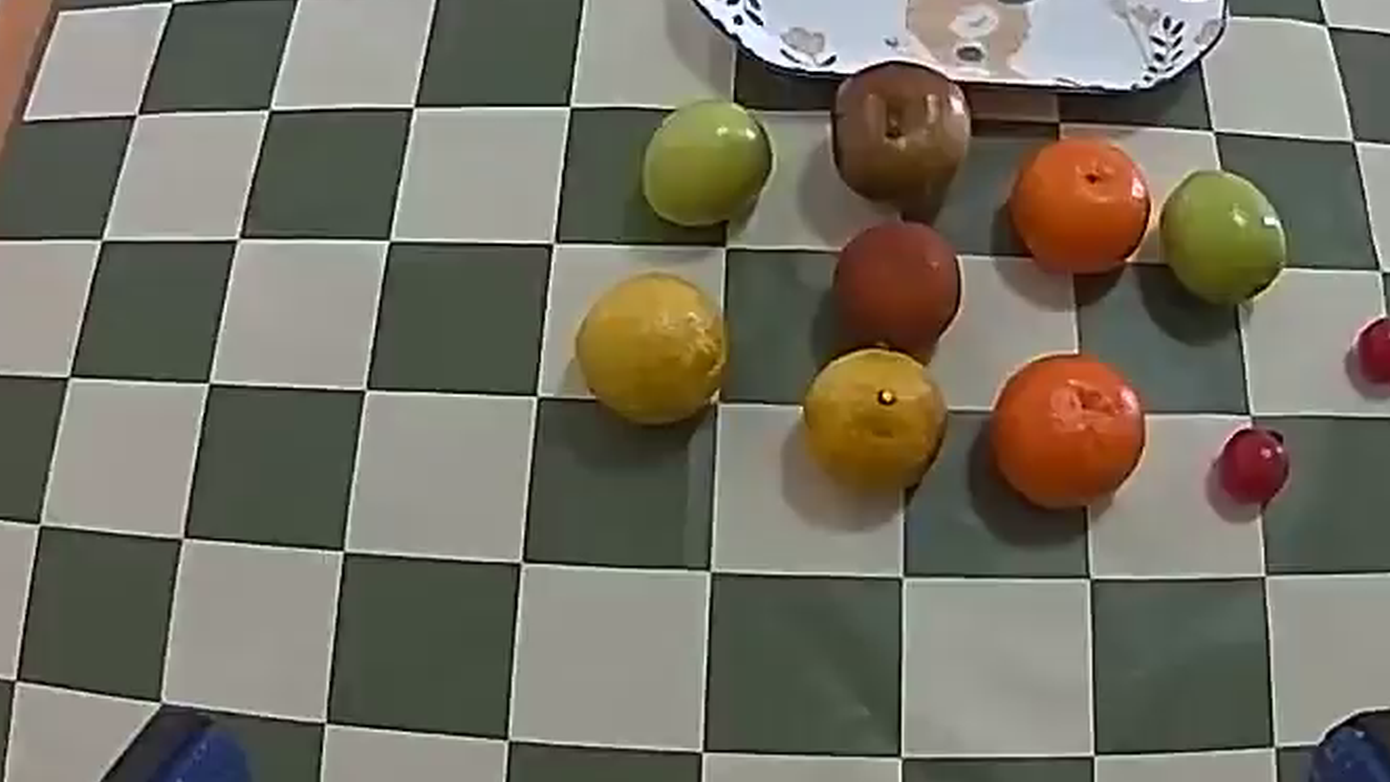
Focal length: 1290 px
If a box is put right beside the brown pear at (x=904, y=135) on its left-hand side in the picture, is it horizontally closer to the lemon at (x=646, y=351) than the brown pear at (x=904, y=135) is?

yes

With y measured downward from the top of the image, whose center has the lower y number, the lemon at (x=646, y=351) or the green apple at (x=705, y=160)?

the green apple

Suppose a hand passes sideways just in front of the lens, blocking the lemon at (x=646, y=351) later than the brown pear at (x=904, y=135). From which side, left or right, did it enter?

right

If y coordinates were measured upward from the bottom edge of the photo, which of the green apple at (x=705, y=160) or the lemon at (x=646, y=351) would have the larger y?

the green apple

